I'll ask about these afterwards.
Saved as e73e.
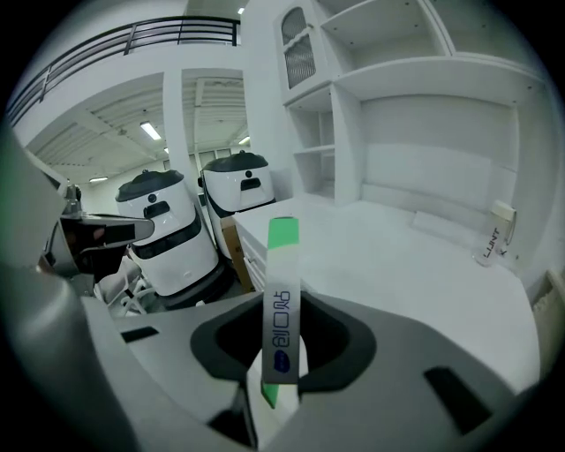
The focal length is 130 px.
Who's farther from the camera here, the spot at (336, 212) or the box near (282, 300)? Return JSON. {"estimate": "spot at (336, 212)"}
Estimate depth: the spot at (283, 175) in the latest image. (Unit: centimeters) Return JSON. {"estimate_cm": 121.6}
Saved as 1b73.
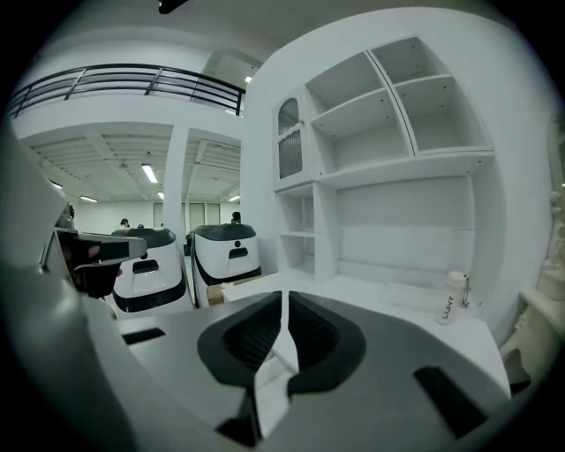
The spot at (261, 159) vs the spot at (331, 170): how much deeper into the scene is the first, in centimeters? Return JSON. {"estimate_cm": 70.4}
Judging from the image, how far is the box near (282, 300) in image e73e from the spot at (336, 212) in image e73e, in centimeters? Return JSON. {"estimate_cm": 48.4}
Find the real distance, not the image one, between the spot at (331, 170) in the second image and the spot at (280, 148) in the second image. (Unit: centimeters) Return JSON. {"estimate_cm": 33.7}
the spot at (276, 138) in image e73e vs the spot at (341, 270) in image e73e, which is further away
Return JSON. {"estimate": "spot at (276, 138) in image e73e"}
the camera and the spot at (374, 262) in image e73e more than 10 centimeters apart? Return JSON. {"estimate": true}
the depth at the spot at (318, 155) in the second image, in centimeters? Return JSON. {"estimate_cm": 62.1}
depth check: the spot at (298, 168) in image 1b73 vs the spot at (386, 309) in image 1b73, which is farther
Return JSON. {"estimate": "spot at (298, 168) in image 1b73"}
